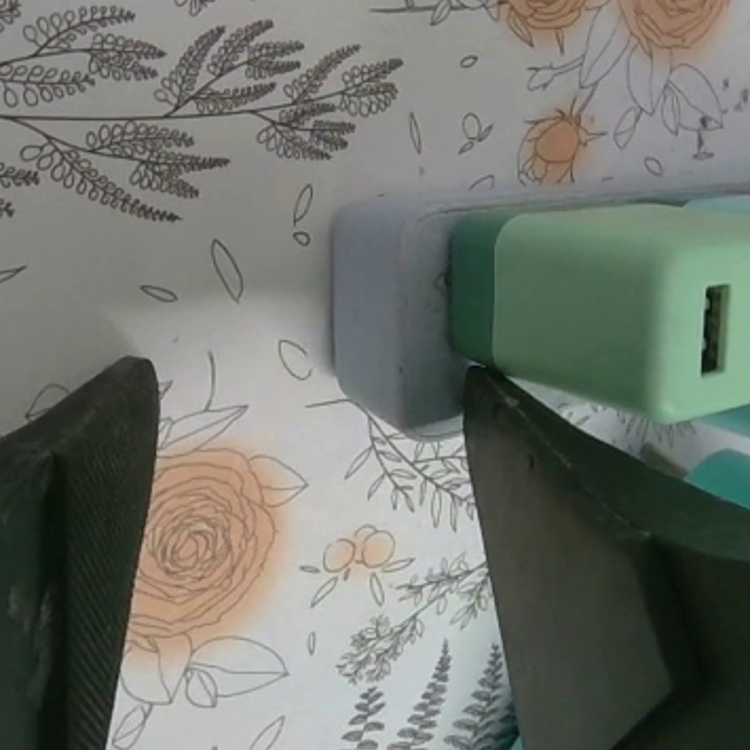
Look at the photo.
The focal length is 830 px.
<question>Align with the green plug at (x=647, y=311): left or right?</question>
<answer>right</answer>
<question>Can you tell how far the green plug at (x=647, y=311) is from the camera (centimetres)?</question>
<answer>10.9</answer>
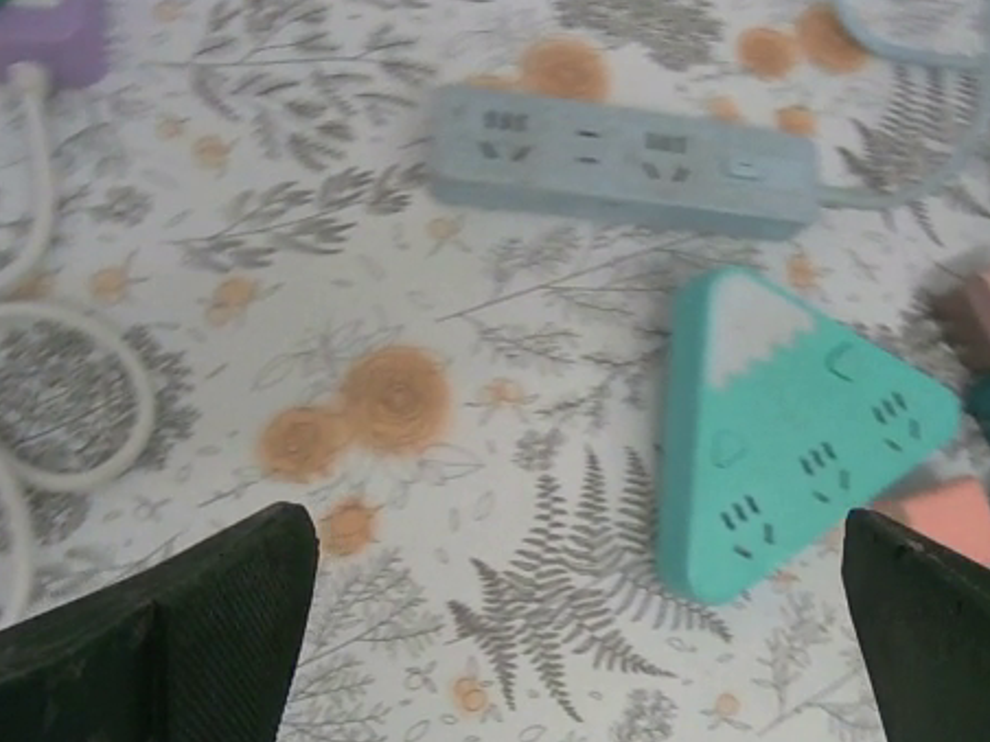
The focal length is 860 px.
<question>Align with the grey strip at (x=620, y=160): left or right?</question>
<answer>right</answer>
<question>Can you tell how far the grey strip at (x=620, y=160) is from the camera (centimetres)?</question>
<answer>36.5</answer>
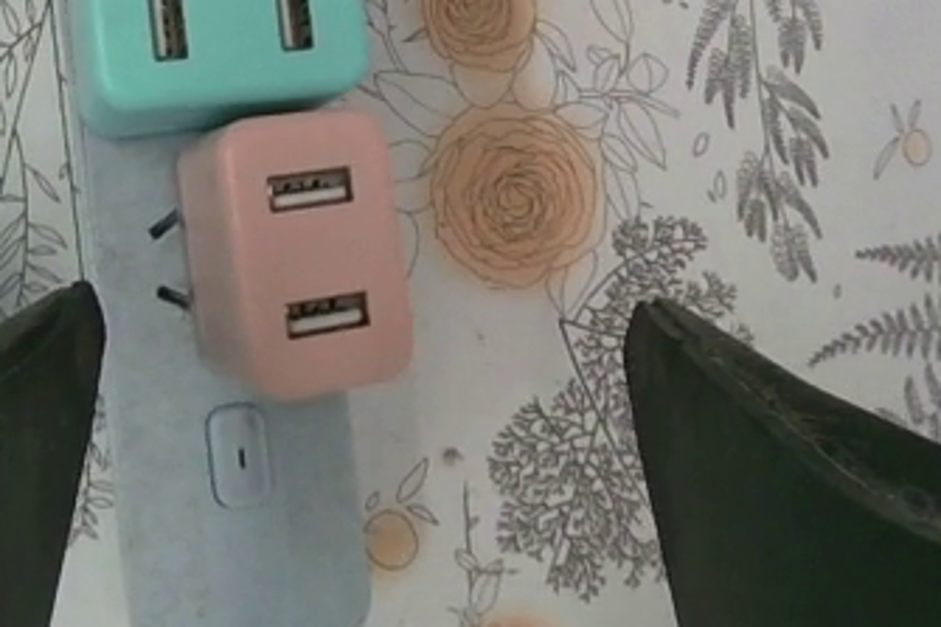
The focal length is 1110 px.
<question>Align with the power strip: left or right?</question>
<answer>left</answer>
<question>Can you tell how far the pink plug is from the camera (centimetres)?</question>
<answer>15.8</answer>
